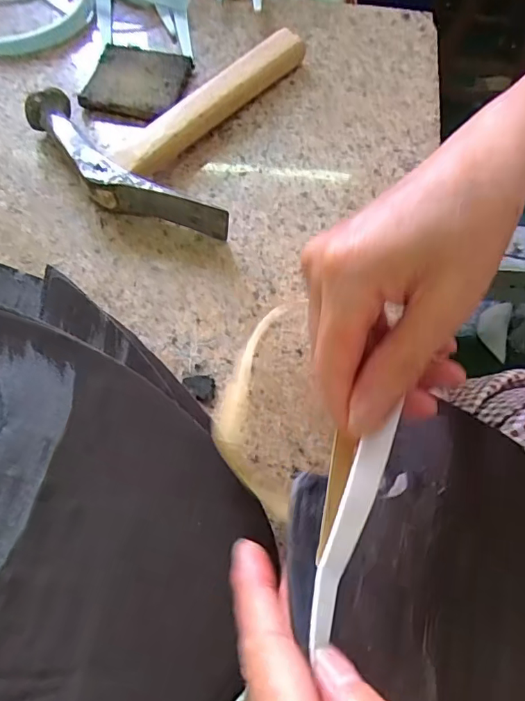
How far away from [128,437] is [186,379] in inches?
1.96

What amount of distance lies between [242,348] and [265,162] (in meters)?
0.132

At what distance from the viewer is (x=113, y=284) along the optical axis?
0.941 feet

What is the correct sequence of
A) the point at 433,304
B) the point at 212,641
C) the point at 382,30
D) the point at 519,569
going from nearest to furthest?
the point at 433,304
the point at 212,641
the point at 519,569
the point at 382,30

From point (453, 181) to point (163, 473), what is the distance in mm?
162

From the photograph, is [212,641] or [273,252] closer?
[212,641]

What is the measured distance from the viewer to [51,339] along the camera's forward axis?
0.757 feet

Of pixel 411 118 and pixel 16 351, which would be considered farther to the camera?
pixel 411 118

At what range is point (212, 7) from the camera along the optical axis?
0.385m

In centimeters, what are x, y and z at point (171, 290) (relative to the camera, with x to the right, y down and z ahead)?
(-5.1, -3.4, 28.7)

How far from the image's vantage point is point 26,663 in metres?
0.188

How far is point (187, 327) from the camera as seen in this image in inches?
10.92

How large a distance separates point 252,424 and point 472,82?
51.53 inches

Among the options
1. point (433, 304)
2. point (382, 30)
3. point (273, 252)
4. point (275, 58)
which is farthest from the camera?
point (382, 30)

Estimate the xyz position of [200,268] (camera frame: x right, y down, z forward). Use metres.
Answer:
(-0.036, -0.047, 0.293)

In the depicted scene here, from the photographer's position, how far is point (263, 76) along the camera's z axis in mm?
342

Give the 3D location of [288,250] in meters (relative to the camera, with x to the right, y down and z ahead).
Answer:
(0.015, -0.058, 0.299)

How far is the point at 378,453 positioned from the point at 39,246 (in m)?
0.222

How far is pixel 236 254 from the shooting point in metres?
0.298

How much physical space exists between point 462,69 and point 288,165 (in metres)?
1.180

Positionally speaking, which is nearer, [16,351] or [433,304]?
[433,304]

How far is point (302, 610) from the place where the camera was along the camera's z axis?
177 millimetres

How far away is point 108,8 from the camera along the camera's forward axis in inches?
14.83
